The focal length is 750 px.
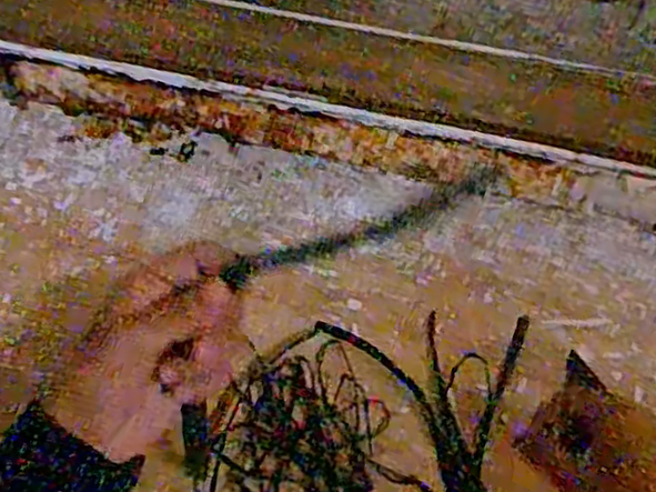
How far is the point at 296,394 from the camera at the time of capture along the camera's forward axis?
1.562ft

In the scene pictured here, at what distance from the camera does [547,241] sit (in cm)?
58.4

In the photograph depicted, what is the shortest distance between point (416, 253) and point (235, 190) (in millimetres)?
153

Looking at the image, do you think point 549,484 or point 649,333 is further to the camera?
point 649,333

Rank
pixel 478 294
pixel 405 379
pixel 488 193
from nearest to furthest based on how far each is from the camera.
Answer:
pixel 405 379, pixel 478 294, pixel 488 193

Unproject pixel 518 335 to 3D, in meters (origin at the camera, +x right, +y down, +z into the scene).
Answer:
(0.134, 0.063, 0.525)

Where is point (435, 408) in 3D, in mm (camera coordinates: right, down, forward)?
(70, 105, 483)

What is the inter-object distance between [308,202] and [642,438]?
29.2cm

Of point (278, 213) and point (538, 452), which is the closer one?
point (538, 452)

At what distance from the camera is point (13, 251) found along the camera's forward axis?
0.53 meters

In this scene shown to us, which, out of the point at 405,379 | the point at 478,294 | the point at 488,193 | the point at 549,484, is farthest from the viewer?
the point at 488,193

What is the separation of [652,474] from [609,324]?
4.83 inches

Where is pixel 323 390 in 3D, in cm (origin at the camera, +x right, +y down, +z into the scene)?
(-0.3, 9.4, 48.2)

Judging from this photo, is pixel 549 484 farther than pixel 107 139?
No

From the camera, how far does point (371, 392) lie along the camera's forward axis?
0.49 m

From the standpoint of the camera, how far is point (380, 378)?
0.49 metres

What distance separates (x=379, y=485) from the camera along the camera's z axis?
44.6 centimetres

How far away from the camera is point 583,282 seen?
1.843 feet

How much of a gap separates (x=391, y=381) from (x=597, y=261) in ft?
0.66

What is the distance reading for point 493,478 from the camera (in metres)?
0.45

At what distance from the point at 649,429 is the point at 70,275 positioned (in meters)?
0.40

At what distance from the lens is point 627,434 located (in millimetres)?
474

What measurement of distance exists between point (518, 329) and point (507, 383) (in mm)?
49
